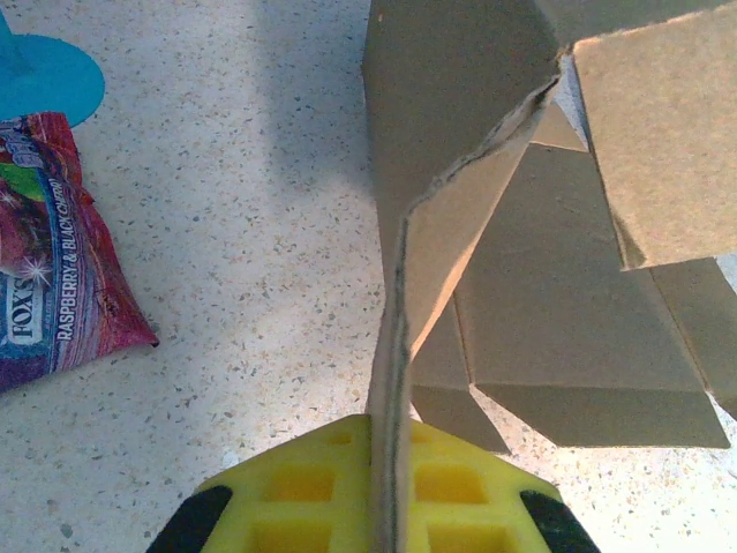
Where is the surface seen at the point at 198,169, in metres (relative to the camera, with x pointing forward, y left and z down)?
(0.253, 0.096, -0.061)

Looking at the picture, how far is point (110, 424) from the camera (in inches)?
7.51

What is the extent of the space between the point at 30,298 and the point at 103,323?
2.7cm

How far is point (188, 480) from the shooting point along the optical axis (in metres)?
0.189

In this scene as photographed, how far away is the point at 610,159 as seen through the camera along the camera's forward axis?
0.224 feet

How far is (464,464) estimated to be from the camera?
0.070m

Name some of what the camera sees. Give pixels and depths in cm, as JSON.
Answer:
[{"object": "purple snack packet", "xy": [51, 277], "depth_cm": 17.9}, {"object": "paper box", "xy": [553, 289], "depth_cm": 26.0}]

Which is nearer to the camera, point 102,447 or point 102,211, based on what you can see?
point 102,447

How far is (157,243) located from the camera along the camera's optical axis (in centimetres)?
22.9

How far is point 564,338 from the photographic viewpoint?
244 mm

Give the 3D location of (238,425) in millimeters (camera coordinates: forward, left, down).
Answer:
(203, 59, 68)

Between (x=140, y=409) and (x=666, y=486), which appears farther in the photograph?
(x=666, y=486)

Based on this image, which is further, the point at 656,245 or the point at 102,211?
the point at 102,211

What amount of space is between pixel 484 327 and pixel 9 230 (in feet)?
0.721

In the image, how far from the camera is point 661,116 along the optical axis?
6.6cm

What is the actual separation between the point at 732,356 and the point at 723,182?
24.1 centimetres

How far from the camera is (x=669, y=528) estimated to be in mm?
233

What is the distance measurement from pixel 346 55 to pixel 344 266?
0.552 feet
